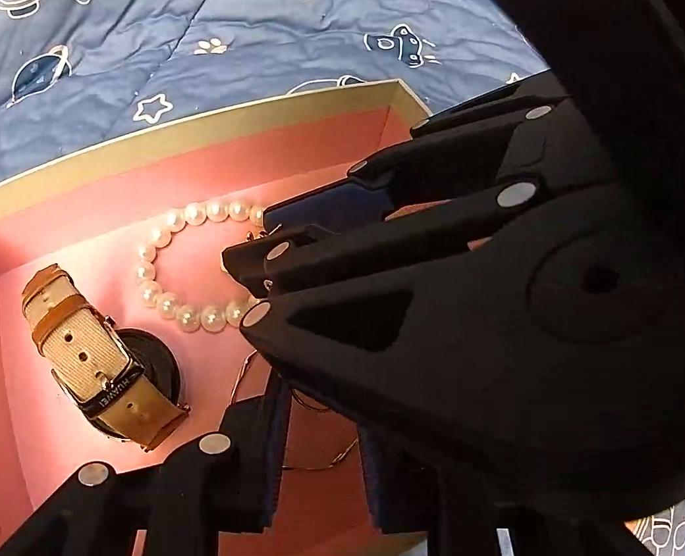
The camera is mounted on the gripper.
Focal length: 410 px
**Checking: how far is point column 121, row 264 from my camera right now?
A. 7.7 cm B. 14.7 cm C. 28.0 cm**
B. 14.7 cm

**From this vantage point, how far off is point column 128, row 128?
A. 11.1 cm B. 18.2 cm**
B. 18.2 cm

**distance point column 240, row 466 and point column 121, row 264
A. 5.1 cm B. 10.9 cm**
B. 10.9 cm

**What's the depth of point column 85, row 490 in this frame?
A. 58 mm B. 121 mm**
A. 58 mm

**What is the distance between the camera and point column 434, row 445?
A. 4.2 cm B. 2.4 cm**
A. 4.2 cm

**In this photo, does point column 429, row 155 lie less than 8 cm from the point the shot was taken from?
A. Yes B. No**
B. No

